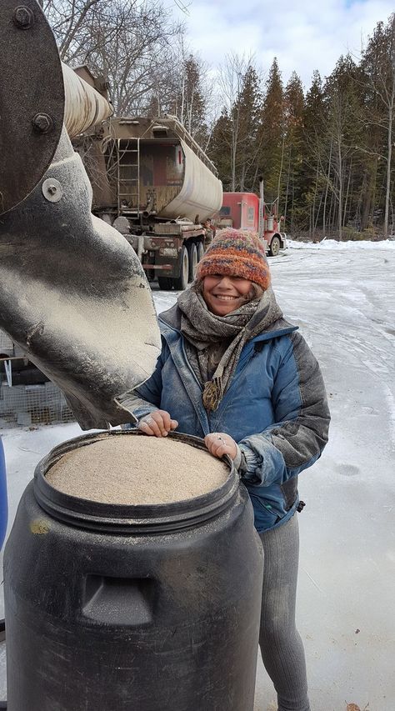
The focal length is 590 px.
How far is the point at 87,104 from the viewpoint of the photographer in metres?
3.02

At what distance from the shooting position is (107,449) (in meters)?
1.55

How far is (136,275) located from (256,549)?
0.73 m

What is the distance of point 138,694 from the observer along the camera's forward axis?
1231mm

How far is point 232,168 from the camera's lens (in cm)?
3566

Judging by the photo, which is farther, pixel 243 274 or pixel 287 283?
pixel 287 283

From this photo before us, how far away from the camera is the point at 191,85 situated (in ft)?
93.8

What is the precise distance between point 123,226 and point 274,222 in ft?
44.9

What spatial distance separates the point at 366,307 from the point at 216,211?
661 cm

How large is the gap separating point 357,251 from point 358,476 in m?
22.4

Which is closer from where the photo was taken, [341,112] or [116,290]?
[116,290]

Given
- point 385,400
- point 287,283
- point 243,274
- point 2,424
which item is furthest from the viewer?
point 287,283

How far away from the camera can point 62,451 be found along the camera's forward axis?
1.59 meters

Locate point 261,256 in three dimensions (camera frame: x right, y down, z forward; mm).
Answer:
(212, -330, 1960)

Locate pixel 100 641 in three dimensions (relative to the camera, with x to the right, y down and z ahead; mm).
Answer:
(-200, 588, 1211)

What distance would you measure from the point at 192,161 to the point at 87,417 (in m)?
11.1

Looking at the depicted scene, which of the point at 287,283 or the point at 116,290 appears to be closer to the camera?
the point at 116,290

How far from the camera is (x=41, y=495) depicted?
1.38 metres

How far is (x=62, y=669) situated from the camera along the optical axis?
4.13 feet

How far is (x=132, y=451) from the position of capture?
1.53m

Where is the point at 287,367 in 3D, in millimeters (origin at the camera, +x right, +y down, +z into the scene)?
(282, 37, 1856)

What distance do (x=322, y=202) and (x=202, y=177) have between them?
33.2m

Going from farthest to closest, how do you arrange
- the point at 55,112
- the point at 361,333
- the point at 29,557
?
the point at 361,333, the point at 29,557, the point at 55,112
